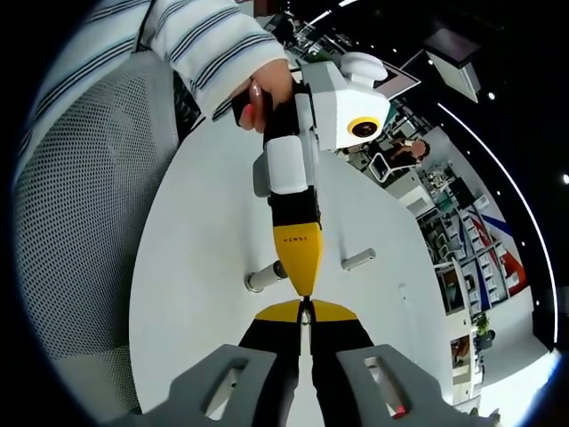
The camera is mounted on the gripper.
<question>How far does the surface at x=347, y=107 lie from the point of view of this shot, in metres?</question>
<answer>0.113</answer>
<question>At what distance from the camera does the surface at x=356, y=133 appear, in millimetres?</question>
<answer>141</answer>
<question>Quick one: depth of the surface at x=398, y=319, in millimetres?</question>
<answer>371</answer>
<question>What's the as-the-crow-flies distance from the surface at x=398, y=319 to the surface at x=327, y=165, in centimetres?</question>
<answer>46.4</answer>
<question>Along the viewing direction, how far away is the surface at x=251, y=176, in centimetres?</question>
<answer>31.0</answer>
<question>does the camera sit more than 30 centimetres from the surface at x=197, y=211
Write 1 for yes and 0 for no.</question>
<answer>0</answer>
